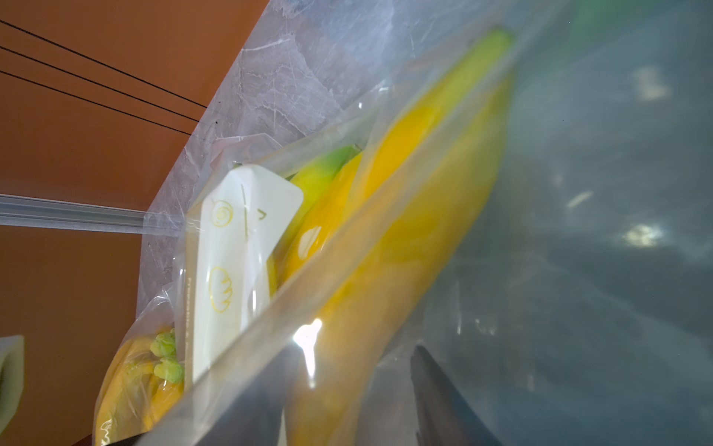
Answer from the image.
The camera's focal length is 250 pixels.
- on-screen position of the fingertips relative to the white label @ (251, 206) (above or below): Below
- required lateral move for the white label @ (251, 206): Left
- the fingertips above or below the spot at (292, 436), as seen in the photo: Above
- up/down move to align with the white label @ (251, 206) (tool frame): Up: 4.0 centimeters
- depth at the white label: 11.6 centimeters
